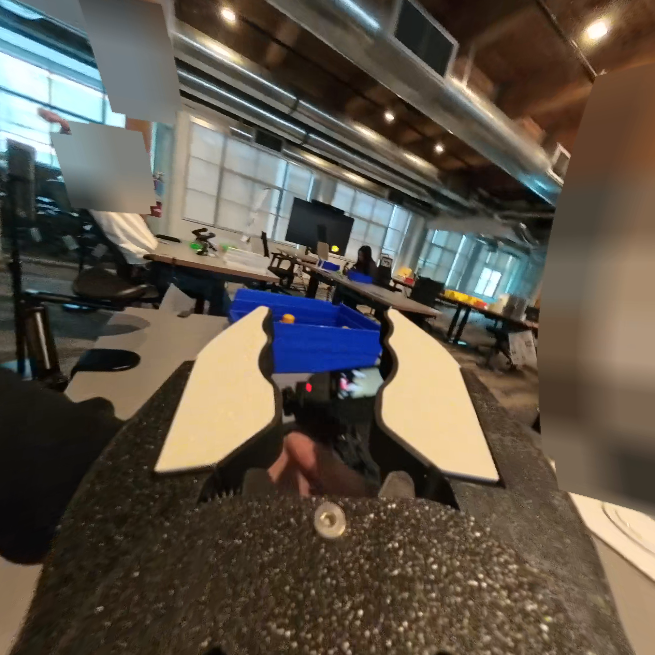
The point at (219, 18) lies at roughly 323 cm from the camera.
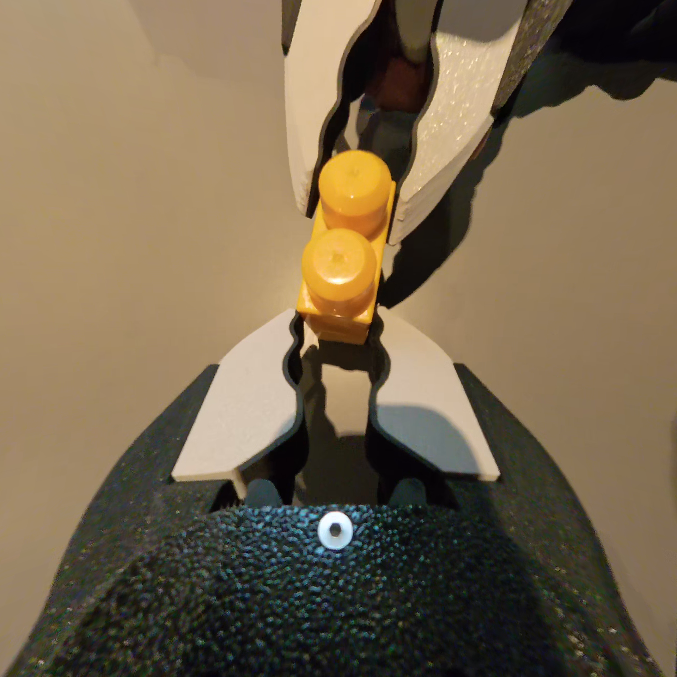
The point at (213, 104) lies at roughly 22 cm from the camera.
